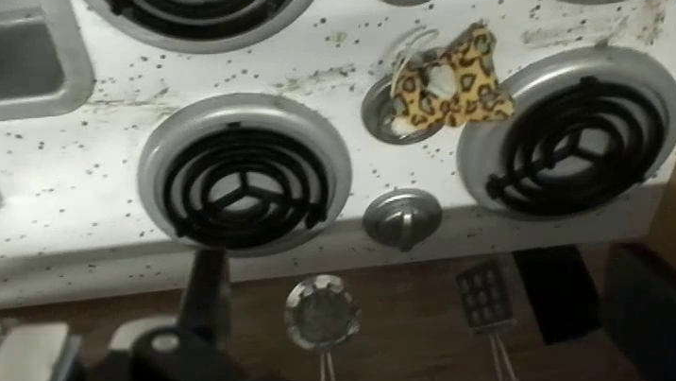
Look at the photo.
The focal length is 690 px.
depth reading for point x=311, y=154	41.9 cm
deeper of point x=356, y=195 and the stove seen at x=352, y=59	point x=356, y=195
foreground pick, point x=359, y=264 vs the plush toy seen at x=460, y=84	the plush toy seen at x=460, y=84
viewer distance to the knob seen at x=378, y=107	41.0 cm
